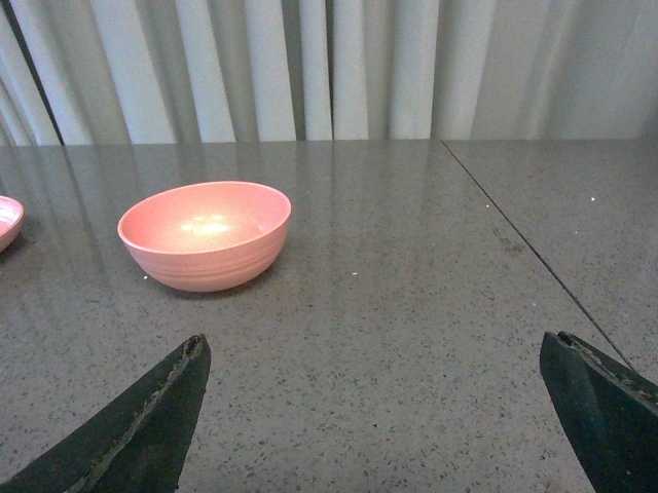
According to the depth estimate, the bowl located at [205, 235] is 39.0 cm from the camera.
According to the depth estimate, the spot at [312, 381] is 24.1 cm from the camera.
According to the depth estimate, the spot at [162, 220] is 37.0 cm from the camera.
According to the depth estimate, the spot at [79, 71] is 66.6 cm from the camera.
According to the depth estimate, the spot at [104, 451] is 6.3 cm from the camera.
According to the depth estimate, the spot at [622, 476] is 7.4 cm from the camera.
